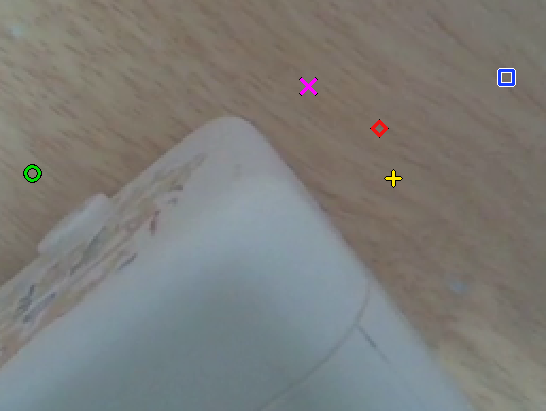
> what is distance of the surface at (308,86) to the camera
10.7 centimeters.
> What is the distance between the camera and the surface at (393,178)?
Depth: 11.2 centimeters.
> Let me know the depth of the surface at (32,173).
I'd say 10.5 centimeters.
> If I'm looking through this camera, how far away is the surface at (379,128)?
I'd estimate 11.0 centimeters.
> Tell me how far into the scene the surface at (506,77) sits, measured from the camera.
Its depth is about 11.0 centimeters.
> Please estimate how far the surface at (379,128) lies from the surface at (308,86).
Around 1.3 centimeters, point to point.
